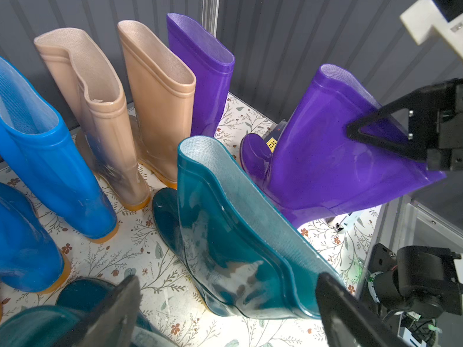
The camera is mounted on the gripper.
Pointing the TCP at the purple boot at (192, 43) means moving it in the image up.
The left-right offset of the purple boot at (192, 43) with respect to the end effector is 5.1 cm to the left.
Relative to the camera, the purple boot at (192, 43) sits at a depth of 29.9 cm.
